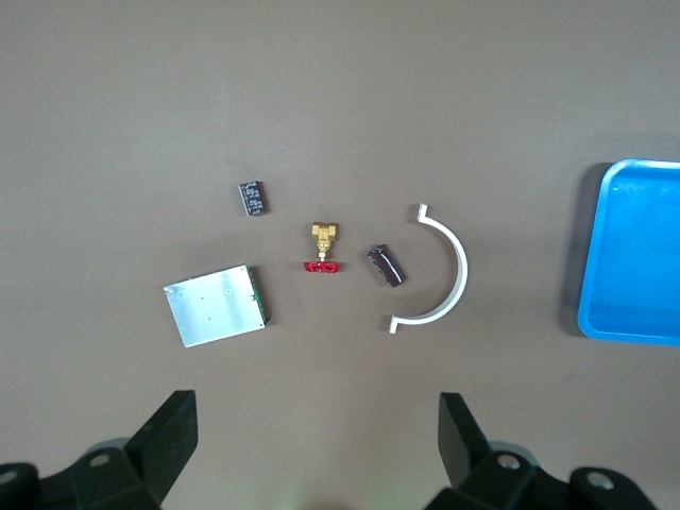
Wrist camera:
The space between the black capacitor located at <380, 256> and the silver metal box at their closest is 7 in.
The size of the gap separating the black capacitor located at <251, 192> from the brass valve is 3 in.
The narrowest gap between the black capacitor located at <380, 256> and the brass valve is 2 in.
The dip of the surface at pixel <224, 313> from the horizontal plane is 1 deg.
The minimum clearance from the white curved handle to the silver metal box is 7 in.
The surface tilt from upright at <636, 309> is 89 deg.
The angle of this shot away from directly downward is 9 deg.
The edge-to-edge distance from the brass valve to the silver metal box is 4 in.
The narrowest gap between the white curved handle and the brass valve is 4 in.
